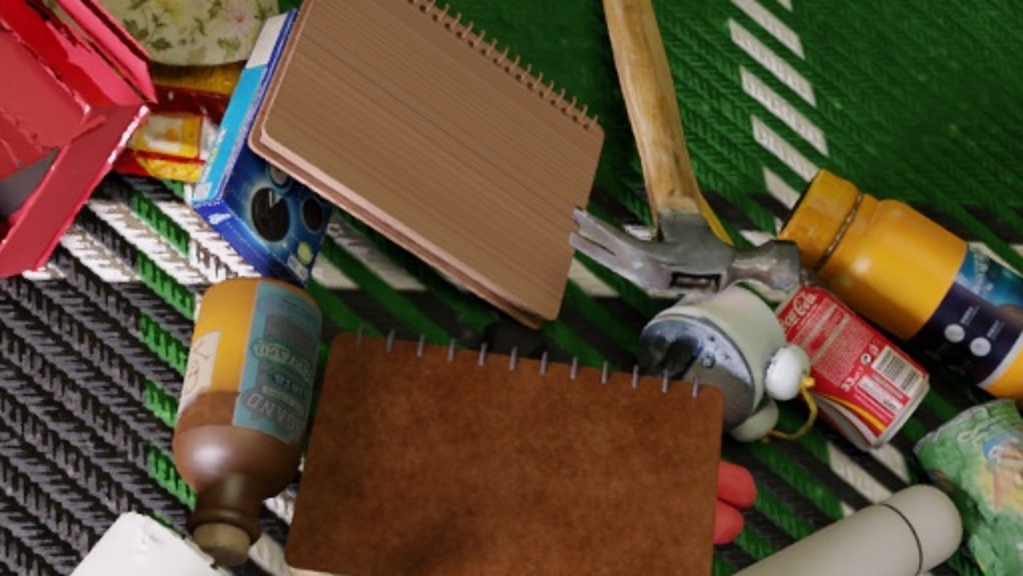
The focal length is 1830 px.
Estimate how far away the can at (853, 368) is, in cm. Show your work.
Edge pixels: (778, 308), (907, 421)
Actual size ≈ 10.7 cm
Size in pixels = √((907 − 778)² + (421 − 308)²) = 171 px
Distance = focal length × actual size ÷ size in pixels = 1830 × 10.7 ÷ 171 = 114.5 cm
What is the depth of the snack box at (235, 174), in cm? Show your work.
Edge pixels: (290, 12), (208, 224)
Actual size ≈ 13.2 cm
Size in pixels = √((290 − 208)² + (224 − 12)²) = 227 px
Distance = focal length × actual size ÷ size in pixels = 1830 × 13.2 ÷ 227 = 106.4 cm
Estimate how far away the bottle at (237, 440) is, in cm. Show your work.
Edge pixels: (269, 279), (215, 562)
Actual size ≈ 15.5 cm
Size in pixels = √((269 − 215)² + (562 − 279)²) = 288 px
Distance = focal length × actual size ÷ size in pixels = 1830 × 15.5 ÷ 288 = 98.5 cm
